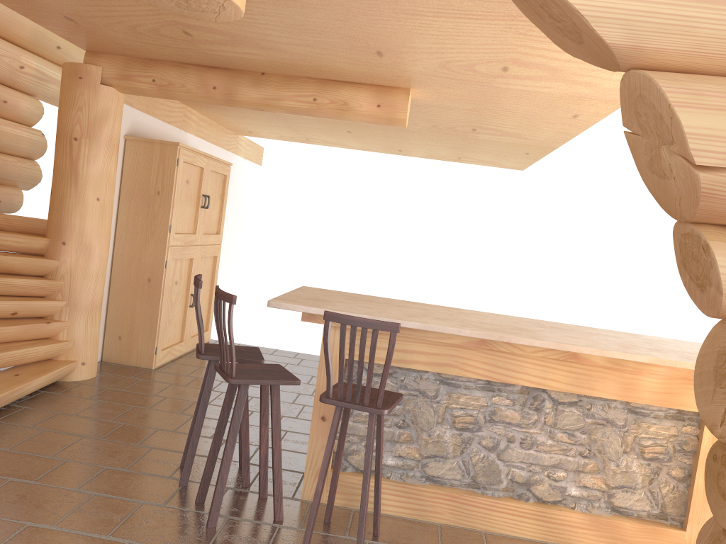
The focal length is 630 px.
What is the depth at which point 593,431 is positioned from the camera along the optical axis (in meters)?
3.89

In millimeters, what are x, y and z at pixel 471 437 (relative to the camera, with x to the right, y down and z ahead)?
(691, 1052, 3994)

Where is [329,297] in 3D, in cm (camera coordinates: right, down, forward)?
(-24, 18, 447)

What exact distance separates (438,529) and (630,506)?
1196 mm

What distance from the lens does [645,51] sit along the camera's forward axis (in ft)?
7.18

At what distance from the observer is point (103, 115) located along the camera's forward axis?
5.79 meters

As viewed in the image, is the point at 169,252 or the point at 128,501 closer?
the point at 128,501

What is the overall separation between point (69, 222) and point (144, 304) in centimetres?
126

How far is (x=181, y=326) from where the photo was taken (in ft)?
24.4

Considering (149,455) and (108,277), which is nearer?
(149,455)

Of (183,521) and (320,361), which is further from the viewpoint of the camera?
(320,361)

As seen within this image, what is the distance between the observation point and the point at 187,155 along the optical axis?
6.75 metres

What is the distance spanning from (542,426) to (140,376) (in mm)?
4131

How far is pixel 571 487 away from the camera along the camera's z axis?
156 inches

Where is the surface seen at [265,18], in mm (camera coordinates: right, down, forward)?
(-632, -1649, 4079)

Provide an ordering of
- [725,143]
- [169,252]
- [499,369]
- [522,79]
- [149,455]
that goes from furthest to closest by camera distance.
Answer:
[169,252]
[522,79]
[149,455]
[499,369]
[725,143]

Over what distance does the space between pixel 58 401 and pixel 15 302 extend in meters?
0.95

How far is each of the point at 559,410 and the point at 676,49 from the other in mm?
2386

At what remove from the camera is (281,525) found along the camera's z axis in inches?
143

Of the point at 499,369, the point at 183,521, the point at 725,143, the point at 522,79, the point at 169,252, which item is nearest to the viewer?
the point at 725,143

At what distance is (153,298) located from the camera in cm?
664

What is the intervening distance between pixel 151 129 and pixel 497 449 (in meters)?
5.33

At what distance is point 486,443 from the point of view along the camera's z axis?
13.0 feet
